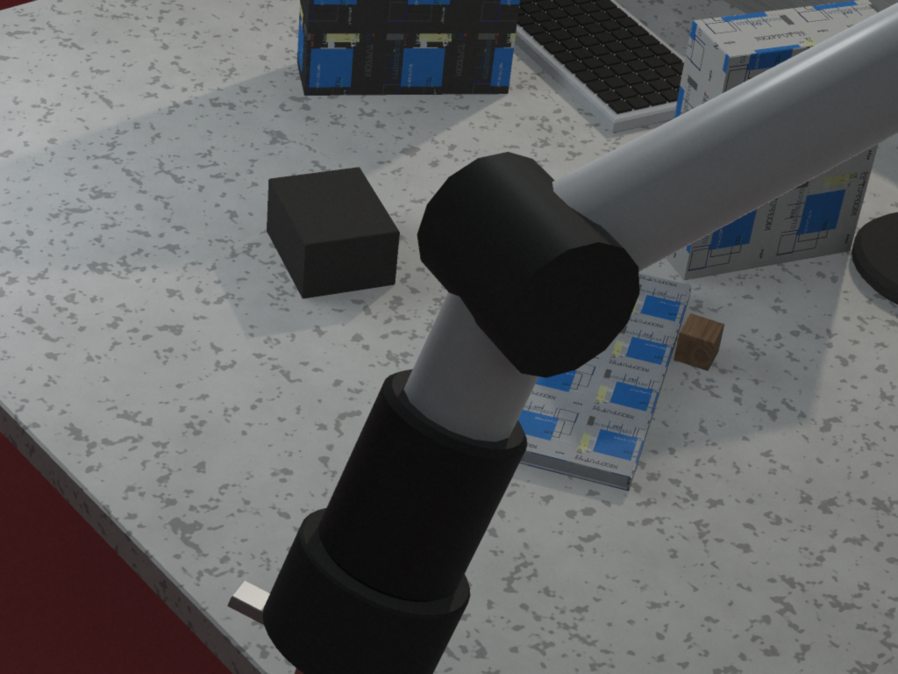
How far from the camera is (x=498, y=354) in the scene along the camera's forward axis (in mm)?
768

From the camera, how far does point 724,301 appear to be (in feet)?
5.112

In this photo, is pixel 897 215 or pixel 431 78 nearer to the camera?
pixel 897 215

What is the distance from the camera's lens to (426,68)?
1.756 metres

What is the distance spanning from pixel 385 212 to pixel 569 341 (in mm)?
769

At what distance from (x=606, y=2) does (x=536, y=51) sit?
0.126m

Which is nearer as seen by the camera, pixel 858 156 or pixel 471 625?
pixel 471 625

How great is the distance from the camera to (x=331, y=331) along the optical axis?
4.854ft

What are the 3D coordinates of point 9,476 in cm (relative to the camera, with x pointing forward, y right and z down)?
(224.5, -51.0, 16.1)

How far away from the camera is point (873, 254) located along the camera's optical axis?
1599mm

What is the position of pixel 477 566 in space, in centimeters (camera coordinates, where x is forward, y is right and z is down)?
(129.0, 1.9, 15.3)

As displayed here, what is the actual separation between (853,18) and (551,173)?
303 mm

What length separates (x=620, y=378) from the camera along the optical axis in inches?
56.85

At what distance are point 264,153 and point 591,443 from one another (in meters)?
0.455

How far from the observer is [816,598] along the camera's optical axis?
4.252ft

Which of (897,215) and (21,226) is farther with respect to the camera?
(897,215)

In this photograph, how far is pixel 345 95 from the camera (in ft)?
5.773
